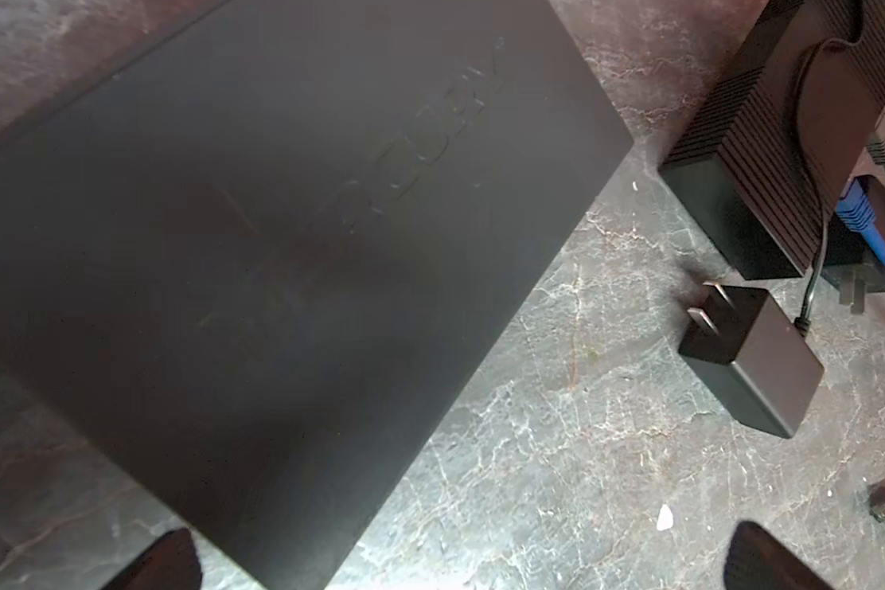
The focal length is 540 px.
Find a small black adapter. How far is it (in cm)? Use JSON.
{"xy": [747, 366], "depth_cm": 20.1}
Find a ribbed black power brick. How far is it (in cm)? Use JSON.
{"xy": [787, 107], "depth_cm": 22.8}
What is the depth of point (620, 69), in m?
0.22
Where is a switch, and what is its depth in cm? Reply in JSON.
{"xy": [250, 191], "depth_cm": 11.5}
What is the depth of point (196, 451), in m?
0.10
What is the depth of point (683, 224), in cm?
23.3
